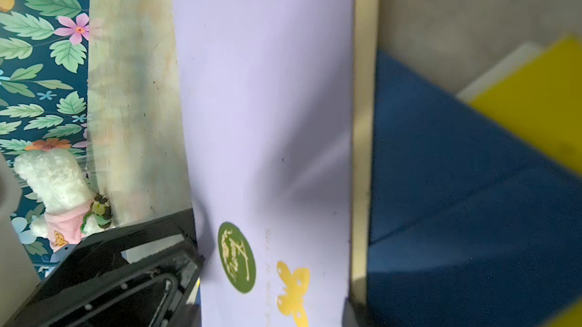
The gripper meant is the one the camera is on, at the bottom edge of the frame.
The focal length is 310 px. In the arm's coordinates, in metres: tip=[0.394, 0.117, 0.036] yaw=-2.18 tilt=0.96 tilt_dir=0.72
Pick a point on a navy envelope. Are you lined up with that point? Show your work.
Navy envelope: pixel (497, 237)
Where the gripper would land if lowered vertically: (312, 292)
Gap right in the image ≈ 0.046 m
Gap up in the image ≈ 0.041 m
Image right, in the arm's axes = (cos(yaw), sin(yaw)) = (cos(-2.18), sin(-2.18)) = (-0.572, -0.820)
Image up, in the arm's axes = (-sin(yaw), cos(yaw)) = (0.820, -0.572)
Move = gap right × image right + gap up × image up = 0.046 × (-0.572, -0.820) + 0.041 × (0.820, -0.572) = (0.007, -0.061) m
Goal = tip + move = (0.394, 0.117) + (0.007, -0.061) = (0.401, 0.056) m
Distance to move = √(0.007² + (-0.061)²) = 0.061 m
Lined up (within 0.02 m)? 0.061 ≥ 0.02, so no
